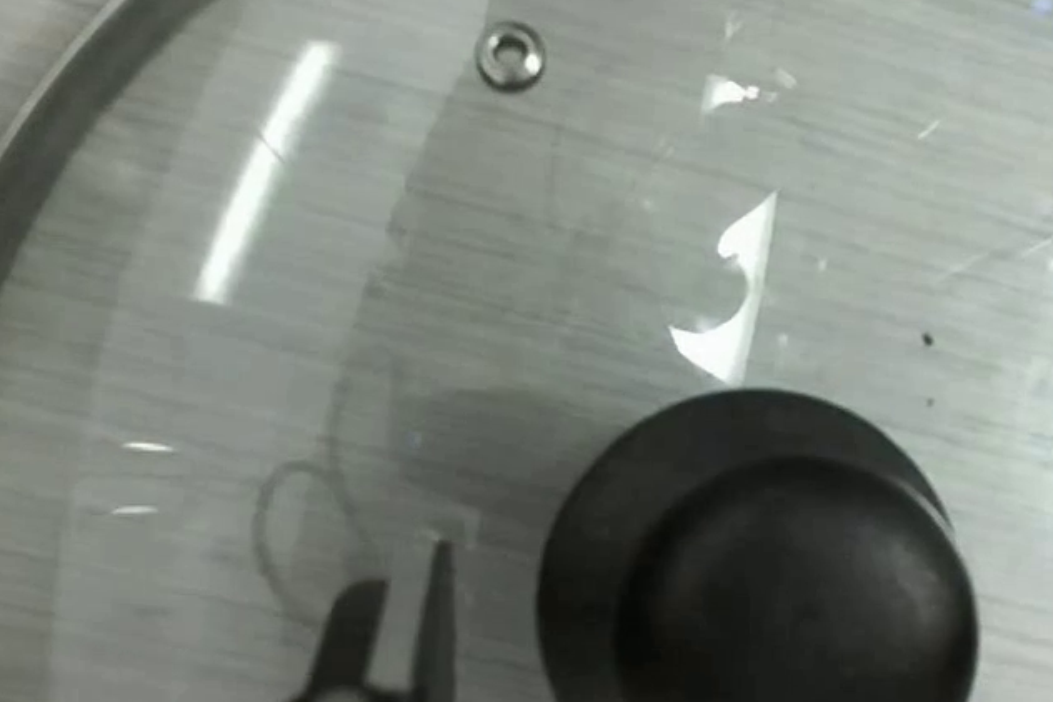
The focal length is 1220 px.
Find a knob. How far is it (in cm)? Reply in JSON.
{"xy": [795, 634], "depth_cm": 16.0}
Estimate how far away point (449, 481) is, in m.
0.208
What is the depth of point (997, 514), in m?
0.217
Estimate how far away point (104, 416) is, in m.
0.203
